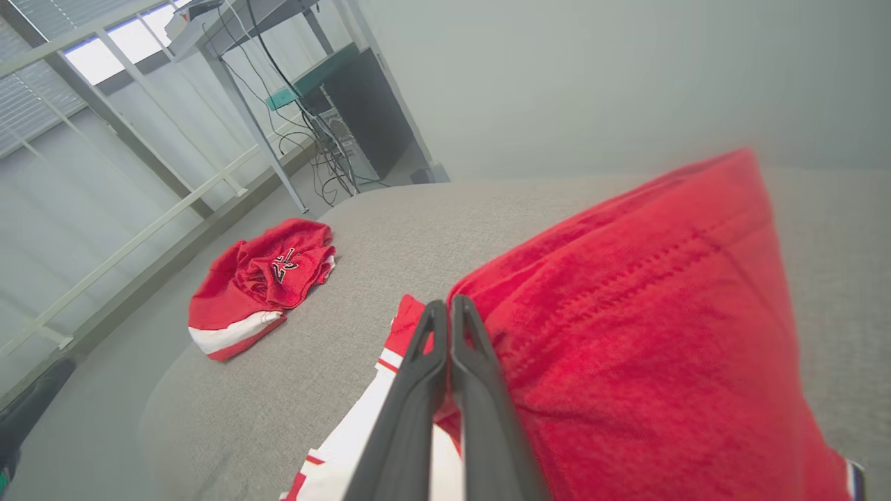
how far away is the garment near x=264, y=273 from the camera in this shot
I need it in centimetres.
It's about 41.1cm away.
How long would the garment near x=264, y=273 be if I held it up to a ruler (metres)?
Maybe 0.212m.
